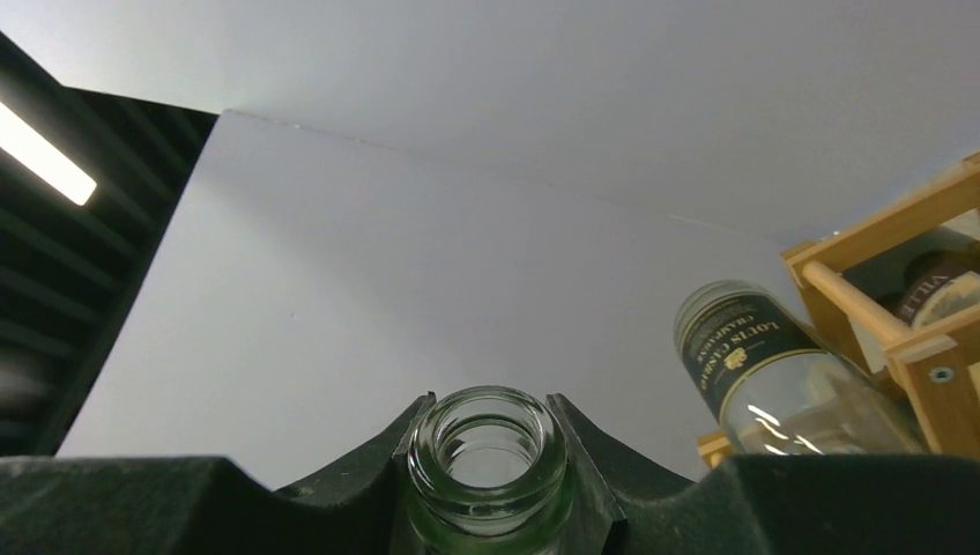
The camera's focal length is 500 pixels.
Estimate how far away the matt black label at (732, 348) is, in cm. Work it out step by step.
True size ≈ 7.1 cm
Opposite edges: (691, 375), (788, 314)
Apparent size = sqrt((788 - 691)^2 + (375 - 314)^2) = 115 px
Distance = focal length * true size / apparent size = 500 * 7.1 / 115 = 30.9 cm
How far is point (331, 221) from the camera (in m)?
0.737
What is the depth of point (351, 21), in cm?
55.8
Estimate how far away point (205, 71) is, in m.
0.710
